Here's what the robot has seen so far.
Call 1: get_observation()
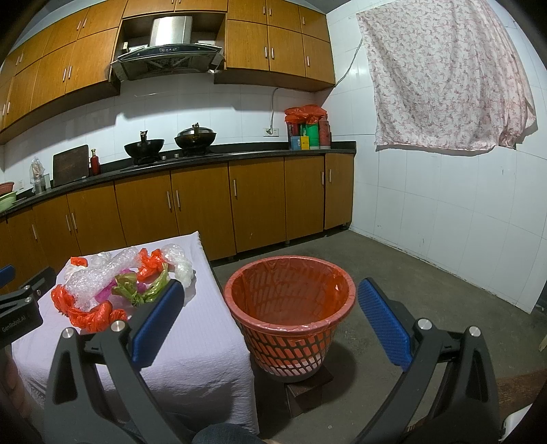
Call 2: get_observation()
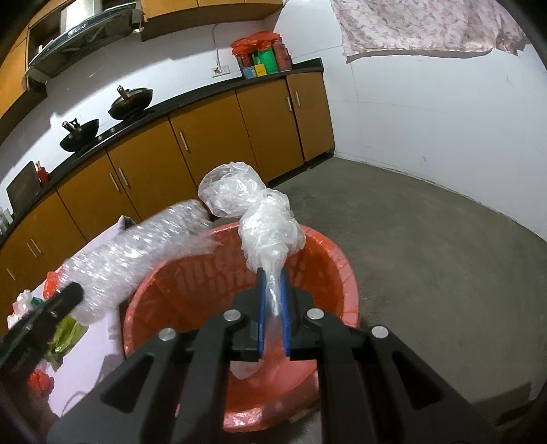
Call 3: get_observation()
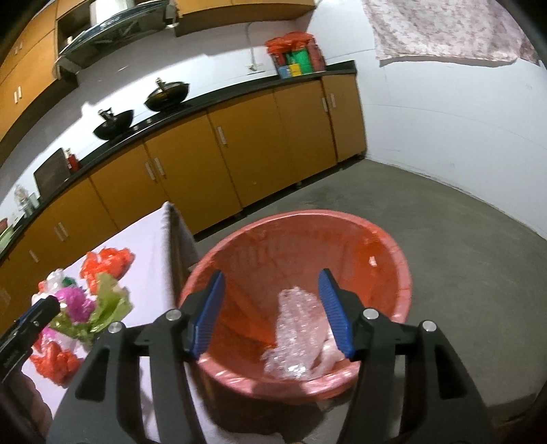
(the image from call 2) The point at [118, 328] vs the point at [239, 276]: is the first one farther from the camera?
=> no
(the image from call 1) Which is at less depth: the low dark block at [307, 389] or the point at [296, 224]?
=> the low dark block at [307, 389]
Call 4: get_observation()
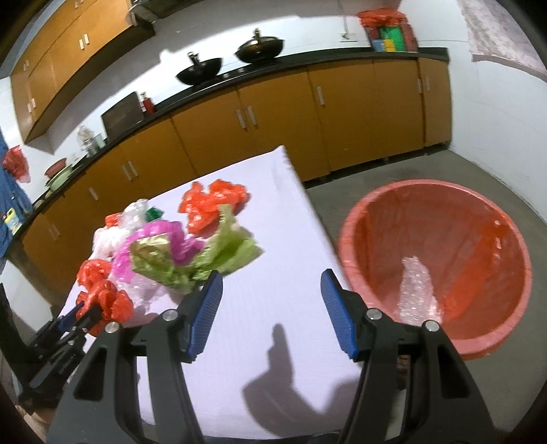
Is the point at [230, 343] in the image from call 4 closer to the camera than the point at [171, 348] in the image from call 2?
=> no
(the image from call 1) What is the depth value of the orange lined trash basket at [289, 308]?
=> 22.7 inches
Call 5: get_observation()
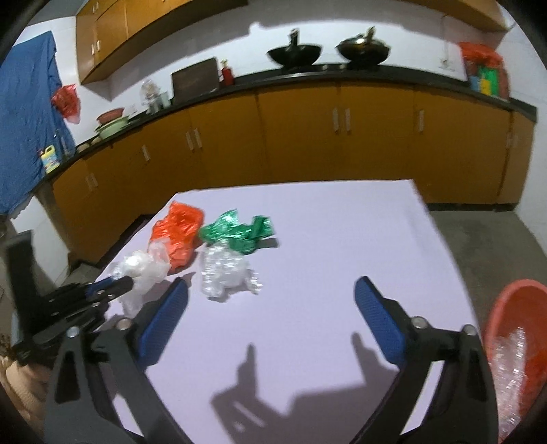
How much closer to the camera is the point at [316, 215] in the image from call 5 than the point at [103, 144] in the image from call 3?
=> 31.1 inches
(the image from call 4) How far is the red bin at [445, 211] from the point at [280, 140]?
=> 37.8 inches
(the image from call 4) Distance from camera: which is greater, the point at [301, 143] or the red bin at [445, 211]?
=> the point at [301, 143]
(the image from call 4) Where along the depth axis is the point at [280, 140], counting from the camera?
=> 42.8 inches
